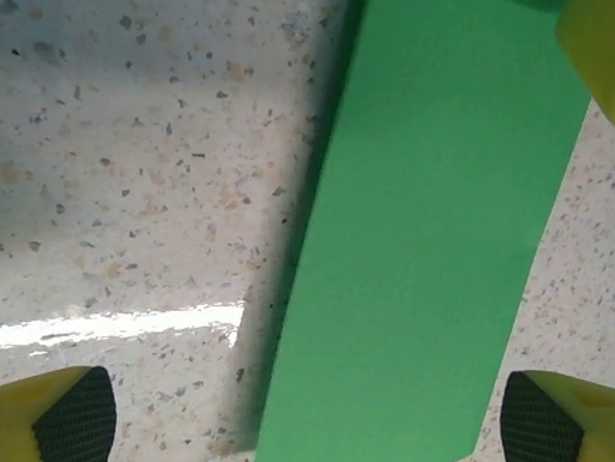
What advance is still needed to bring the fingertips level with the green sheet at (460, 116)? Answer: About 9cm along the axis.
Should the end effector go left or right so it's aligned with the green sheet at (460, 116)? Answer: Right, judging by the image.
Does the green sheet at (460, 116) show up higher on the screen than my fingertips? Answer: Yes.
